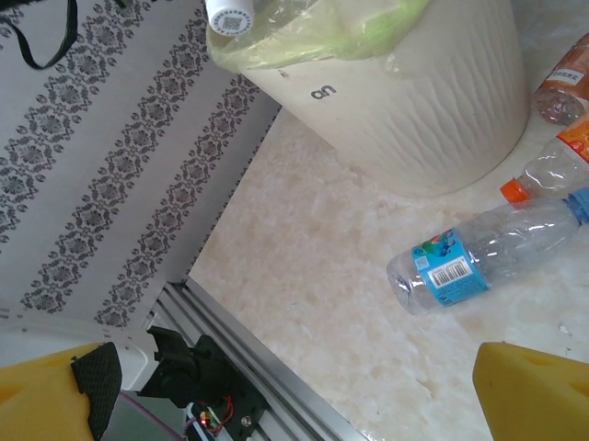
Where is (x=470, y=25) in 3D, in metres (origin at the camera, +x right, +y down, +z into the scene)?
(0.137, -0.156, 0.279)

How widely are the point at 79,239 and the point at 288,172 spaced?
415 millimetres

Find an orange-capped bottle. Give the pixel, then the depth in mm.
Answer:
(543, 175), 350 mm

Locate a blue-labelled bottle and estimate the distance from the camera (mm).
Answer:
(479, 257), 334 mm

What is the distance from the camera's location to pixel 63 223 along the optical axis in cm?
65.5

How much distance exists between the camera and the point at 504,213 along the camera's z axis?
0.350 meters

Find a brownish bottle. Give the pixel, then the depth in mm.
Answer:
(563, 87), 349 mm

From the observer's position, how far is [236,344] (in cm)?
59.1

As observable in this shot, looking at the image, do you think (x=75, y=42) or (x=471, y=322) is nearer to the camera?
(x=471, y=322)

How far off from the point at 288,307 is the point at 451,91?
0.364 meters

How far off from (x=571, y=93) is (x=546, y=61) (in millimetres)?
122

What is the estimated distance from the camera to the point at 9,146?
0.579m

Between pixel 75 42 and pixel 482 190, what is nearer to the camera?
pixel 482 190

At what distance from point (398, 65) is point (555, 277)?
250 millimetres

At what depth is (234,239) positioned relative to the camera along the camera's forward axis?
70.9cm

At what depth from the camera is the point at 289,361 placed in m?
0.504

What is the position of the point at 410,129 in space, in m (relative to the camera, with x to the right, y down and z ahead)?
(0.111, -0.091, 0.346)

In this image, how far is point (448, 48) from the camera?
0.283 meters

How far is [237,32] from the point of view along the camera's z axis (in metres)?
0.245

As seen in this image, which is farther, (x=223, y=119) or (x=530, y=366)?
(x=223, y=119)
